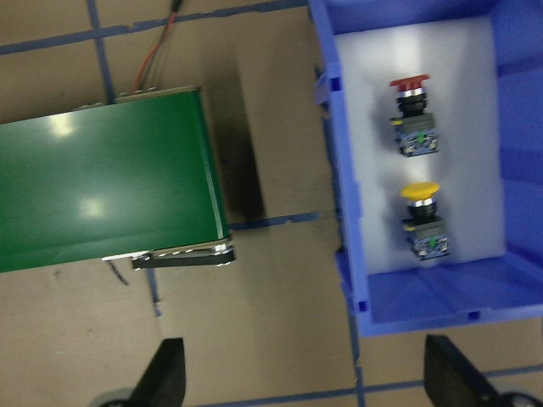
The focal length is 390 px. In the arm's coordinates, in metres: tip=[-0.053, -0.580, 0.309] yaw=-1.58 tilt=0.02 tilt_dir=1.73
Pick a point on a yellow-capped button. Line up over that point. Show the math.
Yellow-capped button: pixel (419, 191)
Going straight down, the gripper lands at: (288, 221)
Offset right in the picture ≈ 0.133 m
Offset up in the picture ≈ 0.039 m
Picture right, in the arm's axes = (cos(yaw), sin(yaw)) = (cos(-1.58), sin(-1.58)) = (-0.009, -1.000)
Picture up, in the arm's axes = (-sin(yaw), cos(yaw)) = (1.000, -0.009)
Move = offset right · picture right + offset up · picture up = 0.133 · (-0.009, -1.000) + 0.039 · (1.000, -0.009) = (0.038, -0.133) m
New position = tip + move = (-0.053, -0.580) + (0.038, -0.133) = (-0.015, -0.713) m
Distance to move = √(0.038² + (-0.133)²) = 0.138 m
Lined up already (within 0.02 m)? 0.138 ≥ 0.02, so no
